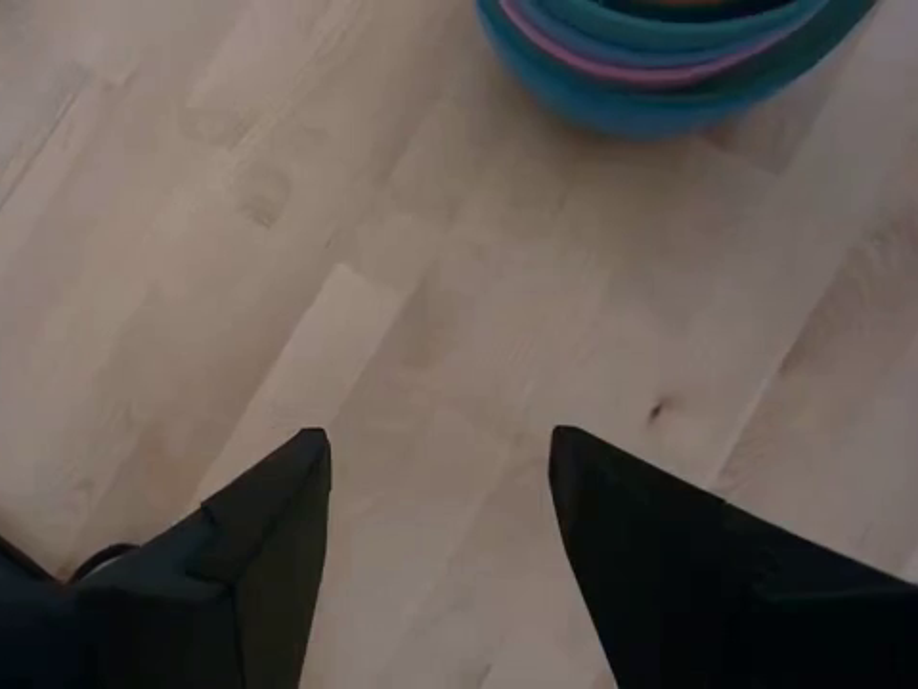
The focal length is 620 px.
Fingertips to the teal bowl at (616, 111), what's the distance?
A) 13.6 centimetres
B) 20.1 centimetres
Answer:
B)
